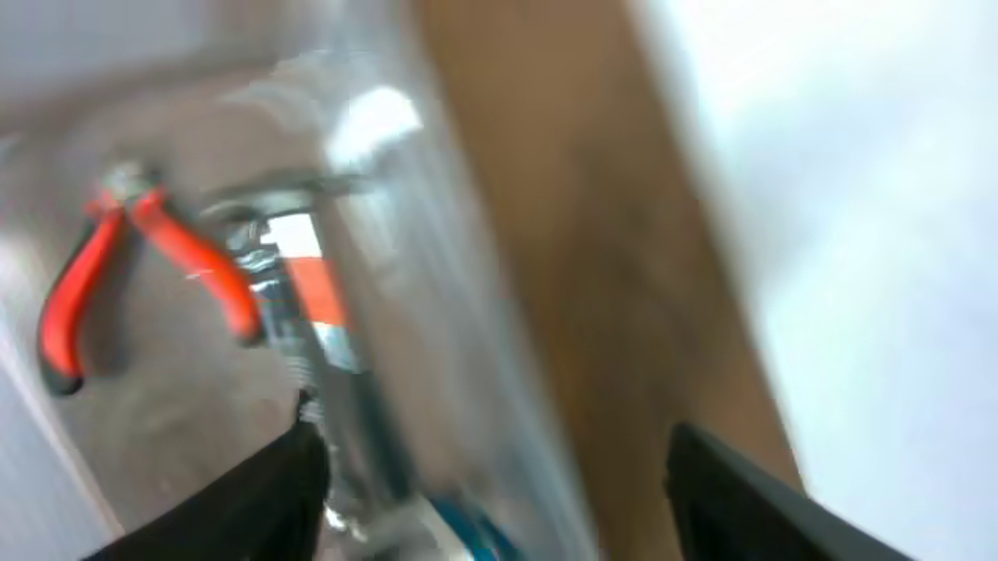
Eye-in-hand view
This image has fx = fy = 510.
Question: How far is the pliers at (x=197, y=256) from where the fingertips are in cm? Reply in plain English.
Answer: The pliers at (x=197, y=256) is 21.9 cm away.

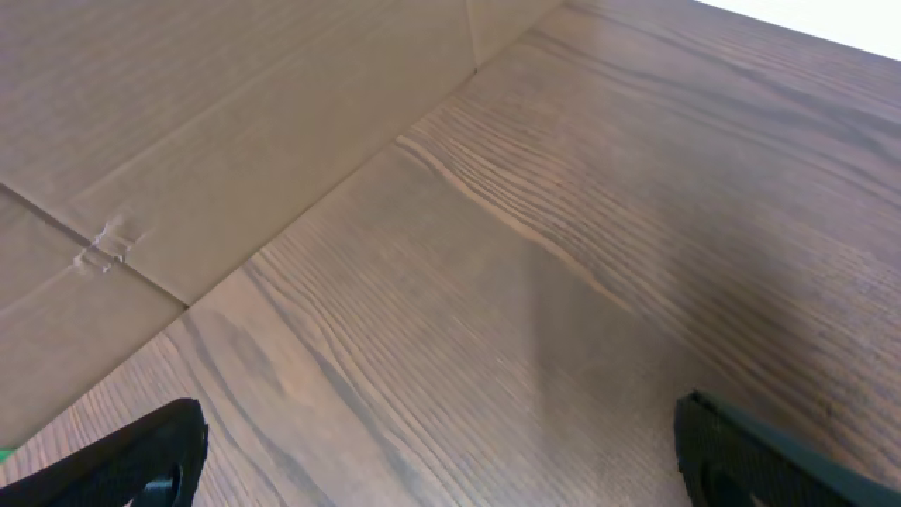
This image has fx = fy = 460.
Question: How far is the brown cardboard sheet at (x=183, y=127) from where the fingertips are in cm? Reply in plain English.
Answer: The brown cardboard sheet at (x=183, y=127) is 32.8 cm away.

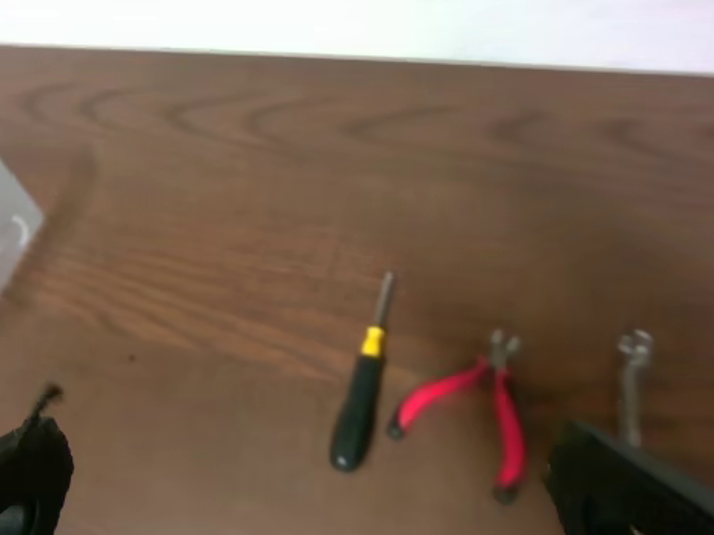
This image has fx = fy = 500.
Question: How far is the wrench at (x=633, y=387) from where the fingertips are in cm? Reply in plain English.
Answer: The wrench at (x=633, y=387) is 30.6 cm away.

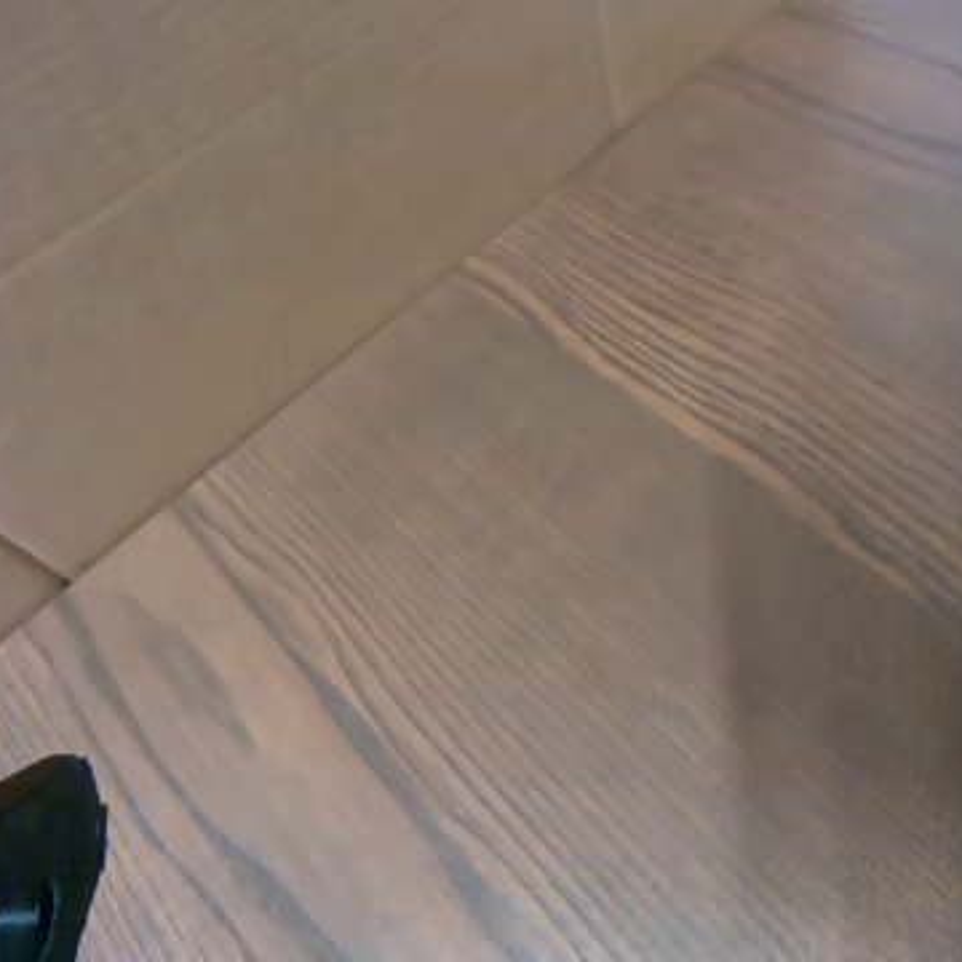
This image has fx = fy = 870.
Question: How far is the flat brown cardboard sheet at (x=113, y=241) from where the fingertips are in cm? Reply in plain English.
Answer: The flat brown cardboard sheet at (x=113, y=241) is 33.2 cm away.

